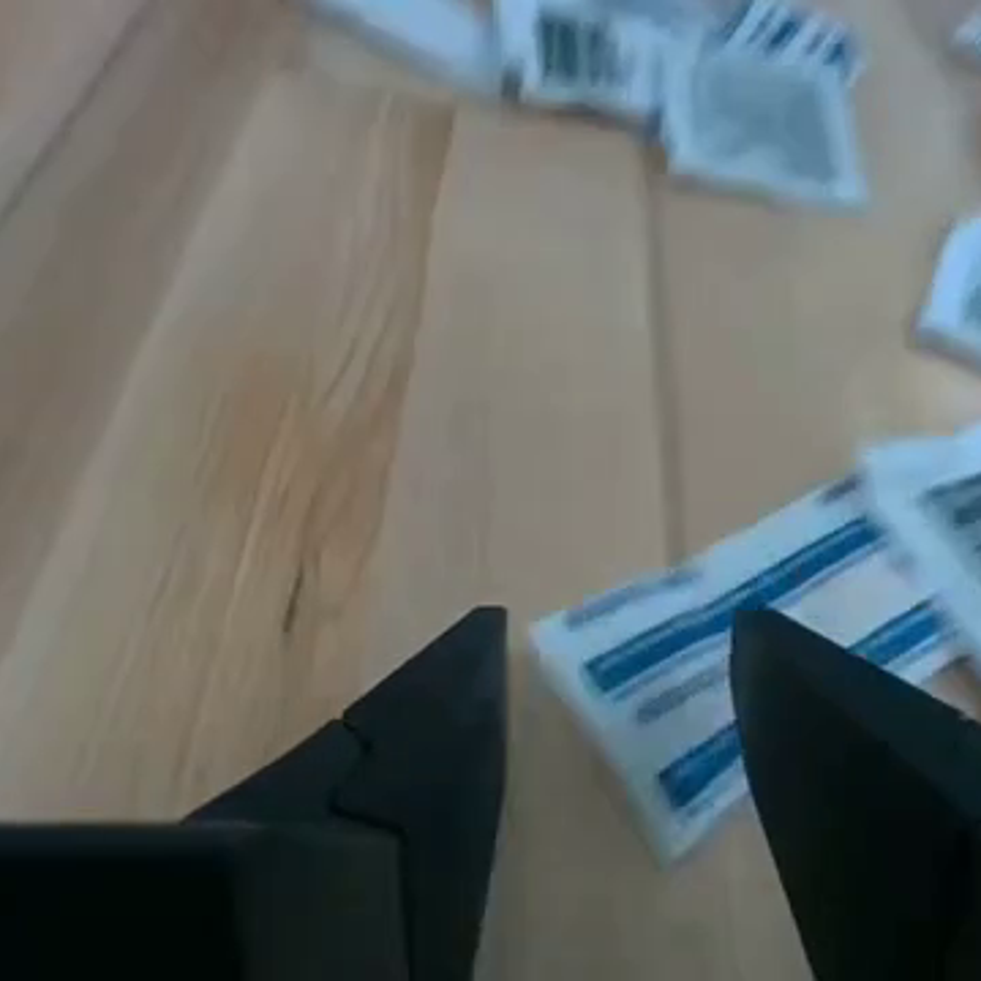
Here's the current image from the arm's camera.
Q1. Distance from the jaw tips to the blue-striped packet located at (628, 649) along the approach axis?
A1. 9 millimeters

